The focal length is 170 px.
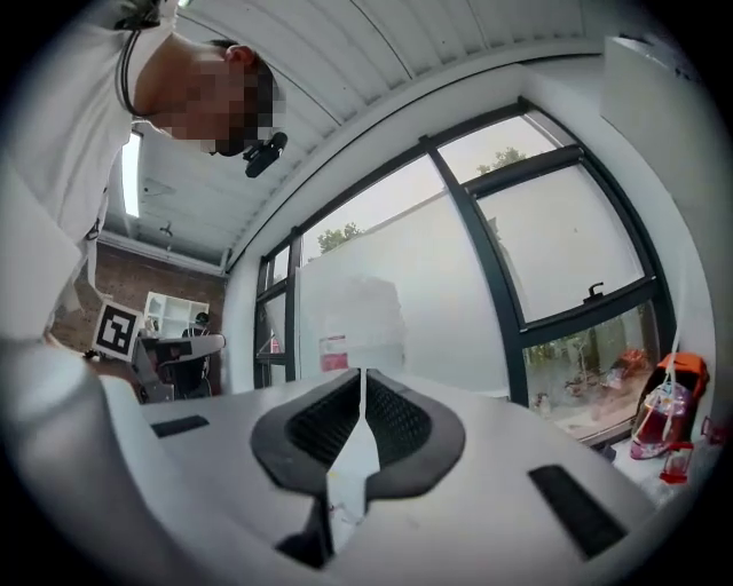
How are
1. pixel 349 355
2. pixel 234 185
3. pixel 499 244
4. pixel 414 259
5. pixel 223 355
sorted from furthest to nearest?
pixel 223 355 > pixel 234 185 > pixel 414 259 > pixel 499 244 > pixel 349 355

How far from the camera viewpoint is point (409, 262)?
1.048 meters

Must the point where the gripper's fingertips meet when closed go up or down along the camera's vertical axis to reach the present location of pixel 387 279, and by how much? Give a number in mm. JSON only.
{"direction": "up", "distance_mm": 111}

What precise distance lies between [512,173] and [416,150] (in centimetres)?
78.9

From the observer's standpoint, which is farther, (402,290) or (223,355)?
(223,355)

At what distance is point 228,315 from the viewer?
2.256m

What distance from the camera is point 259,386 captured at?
1.860 meters

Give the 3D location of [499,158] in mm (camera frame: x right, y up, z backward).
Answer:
(846, 832, -783)

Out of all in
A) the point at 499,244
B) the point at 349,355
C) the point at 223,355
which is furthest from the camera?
the point at 223,355

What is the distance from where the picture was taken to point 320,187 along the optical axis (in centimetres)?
148.2

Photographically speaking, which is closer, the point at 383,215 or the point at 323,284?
the point at 383,215

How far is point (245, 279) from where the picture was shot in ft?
7.105

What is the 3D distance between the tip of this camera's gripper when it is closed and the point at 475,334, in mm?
849

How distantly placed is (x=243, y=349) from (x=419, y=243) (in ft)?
7.725

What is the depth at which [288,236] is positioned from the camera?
2.088 m

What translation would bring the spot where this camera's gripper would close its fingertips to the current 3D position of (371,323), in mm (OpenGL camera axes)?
(18, -30, -303)

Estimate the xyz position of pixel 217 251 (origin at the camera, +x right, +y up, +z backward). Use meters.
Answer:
(-2.665, 0.668, -2.474)

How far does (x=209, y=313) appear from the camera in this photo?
2.339 metres

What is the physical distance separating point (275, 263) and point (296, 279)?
34.19 inches

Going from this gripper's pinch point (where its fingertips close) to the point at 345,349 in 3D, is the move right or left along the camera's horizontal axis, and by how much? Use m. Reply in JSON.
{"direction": "left", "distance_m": 0.046}

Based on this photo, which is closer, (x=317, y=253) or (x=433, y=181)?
(x=433, y=181)

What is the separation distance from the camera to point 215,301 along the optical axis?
2.494 metres

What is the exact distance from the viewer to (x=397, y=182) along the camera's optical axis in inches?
48.83

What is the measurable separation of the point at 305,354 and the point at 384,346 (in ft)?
4.340

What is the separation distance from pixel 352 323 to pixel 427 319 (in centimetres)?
62.4

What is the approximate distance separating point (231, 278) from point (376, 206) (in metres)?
2.721

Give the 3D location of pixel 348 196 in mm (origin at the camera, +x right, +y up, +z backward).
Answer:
(-175, 879, -1524)
